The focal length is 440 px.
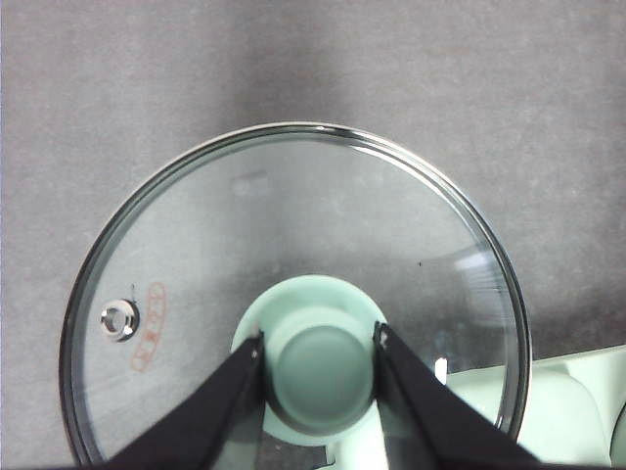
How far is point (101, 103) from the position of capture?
15.05 inches

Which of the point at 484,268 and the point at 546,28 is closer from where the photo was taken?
the point at 484,268

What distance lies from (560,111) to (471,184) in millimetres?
117

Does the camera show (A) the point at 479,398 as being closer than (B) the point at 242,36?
Yes

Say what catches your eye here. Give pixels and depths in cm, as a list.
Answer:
- lid (293,294): 12.0 cm

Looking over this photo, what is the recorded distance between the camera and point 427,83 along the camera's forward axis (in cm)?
41.3

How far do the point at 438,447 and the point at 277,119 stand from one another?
35.4 cm

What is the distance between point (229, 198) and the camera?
0.573ft

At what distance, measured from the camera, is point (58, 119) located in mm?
376

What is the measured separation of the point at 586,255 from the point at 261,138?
34.0 cm

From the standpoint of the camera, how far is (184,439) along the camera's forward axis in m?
0.07

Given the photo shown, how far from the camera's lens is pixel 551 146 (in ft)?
1.34

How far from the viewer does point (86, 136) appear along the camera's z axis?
0.38 metres

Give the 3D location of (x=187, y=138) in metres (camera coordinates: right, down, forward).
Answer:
(-0.114, -0.083, 0.383)

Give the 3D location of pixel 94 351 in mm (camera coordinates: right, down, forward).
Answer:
(-81, 41, 160)

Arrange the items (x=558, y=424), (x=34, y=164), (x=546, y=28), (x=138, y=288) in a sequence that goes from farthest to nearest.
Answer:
(x=546, y=28), (x=34, y=164), (x=558, y=424), (x=138, y=288)

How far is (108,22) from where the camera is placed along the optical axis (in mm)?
399

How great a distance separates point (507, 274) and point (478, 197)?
23.5cm
